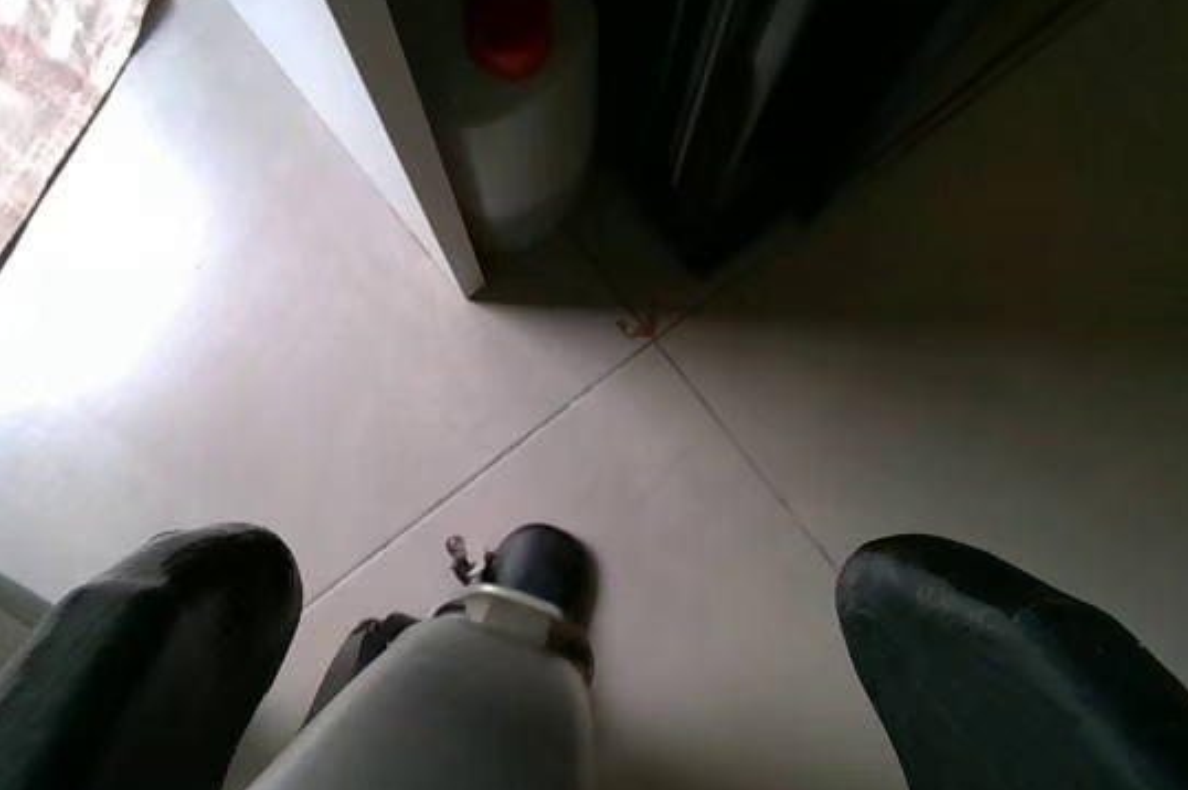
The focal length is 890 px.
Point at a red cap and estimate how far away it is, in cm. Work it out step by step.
Location: (504, 60)
Edges: (467, 27), (553, 27)
Span in pixels = 553 − 467 = 86 px
Real span ≈ 4.1 cm
Distance = focal length × real span ÷ span in pixels = 890 × 4.1 ÷ 86 = 42.4 cm
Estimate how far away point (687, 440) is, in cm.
62.9
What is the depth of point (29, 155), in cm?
68.9
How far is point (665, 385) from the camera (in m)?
0.63
